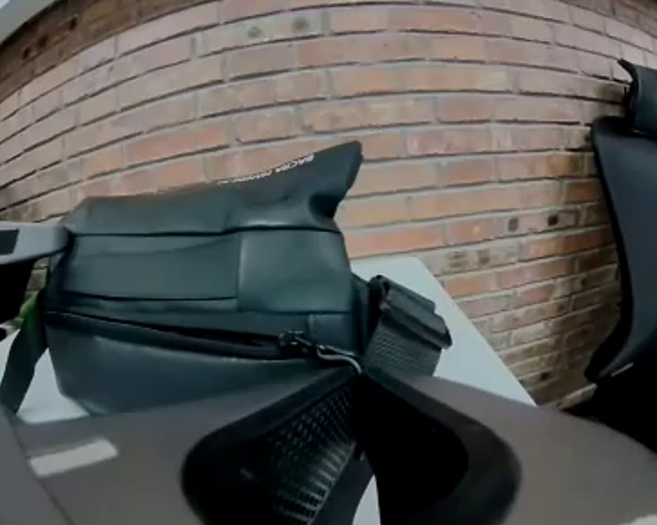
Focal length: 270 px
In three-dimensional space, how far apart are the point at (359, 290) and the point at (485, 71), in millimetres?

It comes to 520 mm.

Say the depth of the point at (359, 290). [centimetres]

I'd say 12.9 cm.

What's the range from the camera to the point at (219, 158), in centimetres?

About 46.0 cm.

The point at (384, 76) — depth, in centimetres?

It's roughly 40.0 cm from the lens.

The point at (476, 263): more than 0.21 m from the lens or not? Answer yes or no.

yes

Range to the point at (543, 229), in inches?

Roughly 18.8 in.

